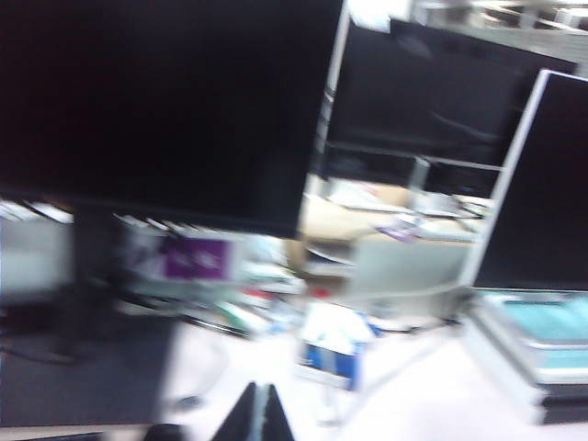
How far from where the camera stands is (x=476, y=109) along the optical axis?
896mm

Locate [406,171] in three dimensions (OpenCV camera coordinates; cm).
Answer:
(23.2, -11.2, 92.6)

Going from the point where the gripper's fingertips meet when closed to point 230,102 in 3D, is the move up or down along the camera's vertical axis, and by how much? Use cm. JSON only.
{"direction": "up", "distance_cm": 16.2}

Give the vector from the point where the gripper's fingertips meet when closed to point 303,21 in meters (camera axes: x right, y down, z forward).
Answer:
(0.011, -0.233, 0.312)

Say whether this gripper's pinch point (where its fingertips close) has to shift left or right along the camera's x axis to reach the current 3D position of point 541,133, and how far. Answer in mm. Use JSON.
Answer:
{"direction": "right", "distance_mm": 320}

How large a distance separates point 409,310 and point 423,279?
0.240ft

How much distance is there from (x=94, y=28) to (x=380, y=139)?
61.0 cm

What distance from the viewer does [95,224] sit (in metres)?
0.556

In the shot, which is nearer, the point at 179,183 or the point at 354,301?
the point at 179,183

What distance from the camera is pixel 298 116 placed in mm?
446

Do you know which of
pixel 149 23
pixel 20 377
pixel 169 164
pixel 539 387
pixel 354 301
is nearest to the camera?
pixel 149 23

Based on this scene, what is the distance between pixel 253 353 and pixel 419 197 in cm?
53.5

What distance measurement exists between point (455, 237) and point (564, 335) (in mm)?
257

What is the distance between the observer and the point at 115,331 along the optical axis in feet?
2.100

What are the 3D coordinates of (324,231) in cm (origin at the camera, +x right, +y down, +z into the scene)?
(4.6, 1.8, 83.6)

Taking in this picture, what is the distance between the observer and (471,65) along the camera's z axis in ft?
2.803

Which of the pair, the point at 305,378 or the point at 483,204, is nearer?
the point at 305,378

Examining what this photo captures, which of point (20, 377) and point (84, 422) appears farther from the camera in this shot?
point (20, 377)

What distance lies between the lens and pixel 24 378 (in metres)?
0.549

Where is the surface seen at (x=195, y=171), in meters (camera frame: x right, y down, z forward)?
(-0.119, -0.056, 0.466)

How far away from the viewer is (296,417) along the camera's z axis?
1.908 ft

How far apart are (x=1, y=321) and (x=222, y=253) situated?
0.333 metres

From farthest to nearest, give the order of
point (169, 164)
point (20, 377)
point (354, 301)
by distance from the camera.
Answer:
point (354, 301) → point (20, 377) → point (169, 164)

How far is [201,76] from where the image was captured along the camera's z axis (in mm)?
421

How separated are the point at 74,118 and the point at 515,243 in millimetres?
596

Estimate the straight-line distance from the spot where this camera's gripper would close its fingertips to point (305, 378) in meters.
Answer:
0.592

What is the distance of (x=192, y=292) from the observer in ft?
2.347
